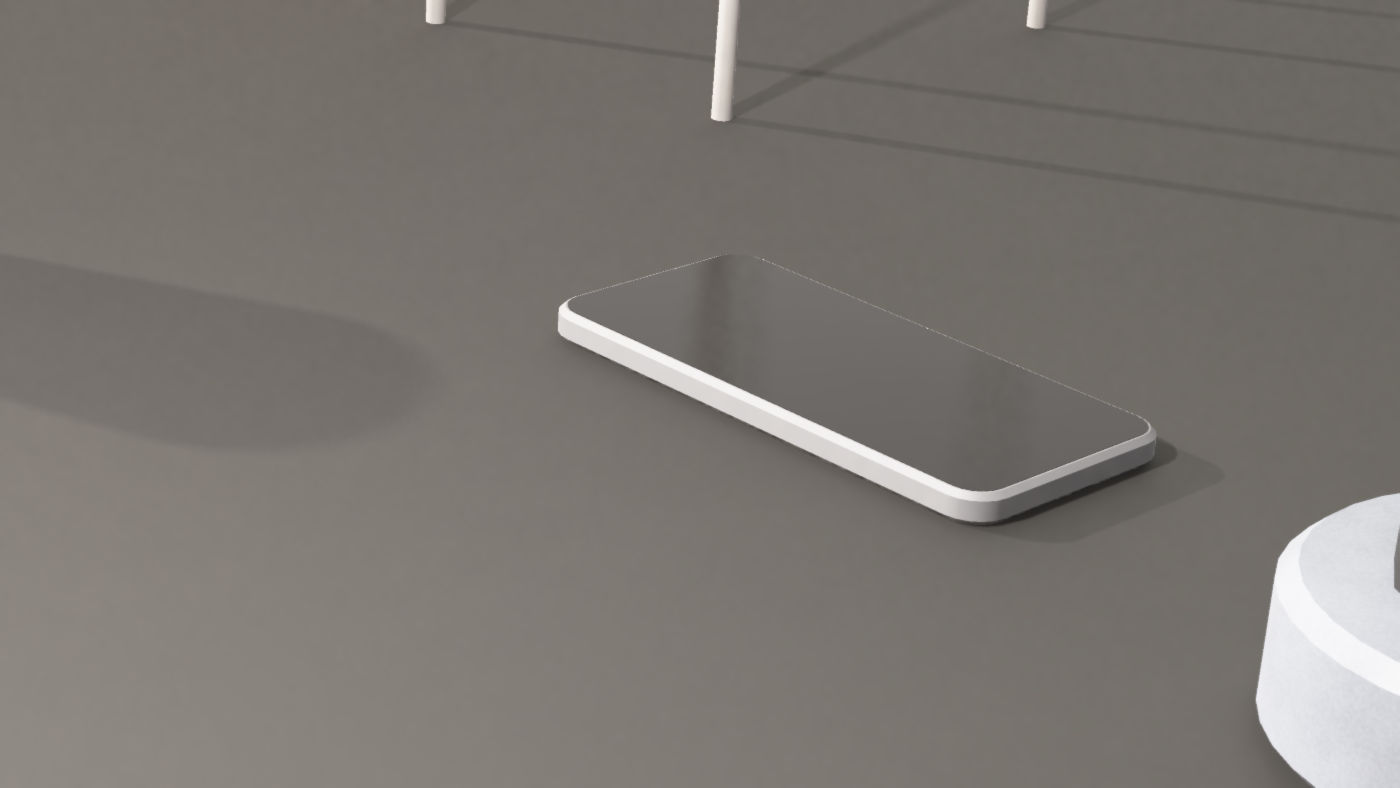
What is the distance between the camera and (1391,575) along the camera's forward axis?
24.39 inches

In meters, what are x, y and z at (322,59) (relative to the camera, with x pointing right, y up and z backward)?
(-0.118, 0.104, -0.993)

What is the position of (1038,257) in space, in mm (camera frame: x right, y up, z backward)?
(93, 37, -872)

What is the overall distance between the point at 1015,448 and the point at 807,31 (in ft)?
1.16

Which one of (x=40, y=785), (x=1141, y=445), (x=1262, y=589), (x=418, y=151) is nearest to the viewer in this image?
(x=40, y=785)

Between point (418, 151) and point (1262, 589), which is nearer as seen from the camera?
point (1262, 589)

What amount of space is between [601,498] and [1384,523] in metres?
0.17

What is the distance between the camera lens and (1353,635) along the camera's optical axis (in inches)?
23.40

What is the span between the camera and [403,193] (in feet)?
2.90

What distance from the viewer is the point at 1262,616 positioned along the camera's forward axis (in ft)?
2.23

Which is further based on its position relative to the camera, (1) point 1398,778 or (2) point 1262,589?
(2) point 1262,589

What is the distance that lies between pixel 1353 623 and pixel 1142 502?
13.2 cm

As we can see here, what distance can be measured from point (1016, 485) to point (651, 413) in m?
0.09

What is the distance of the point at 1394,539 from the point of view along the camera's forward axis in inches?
25.00

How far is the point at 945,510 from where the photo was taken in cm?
71.0

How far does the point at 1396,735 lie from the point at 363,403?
0.27 meters

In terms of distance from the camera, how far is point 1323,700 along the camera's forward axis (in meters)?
0.60

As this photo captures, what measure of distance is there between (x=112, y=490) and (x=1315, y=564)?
26.0 centimetres

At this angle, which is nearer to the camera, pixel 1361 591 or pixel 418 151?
pixel 1361 591

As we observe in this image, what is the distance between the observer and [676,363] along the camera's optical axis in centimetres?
76.5

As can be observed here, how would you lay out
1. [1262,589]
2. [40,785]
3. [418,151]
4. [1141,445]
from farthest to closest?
[418,151]
[1141,445]
[1262,589]
[40,785]

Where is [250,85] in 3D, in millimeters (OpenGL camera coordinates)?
(-136, 93, -964)

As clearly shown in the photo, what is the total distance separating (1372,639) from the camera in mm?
593
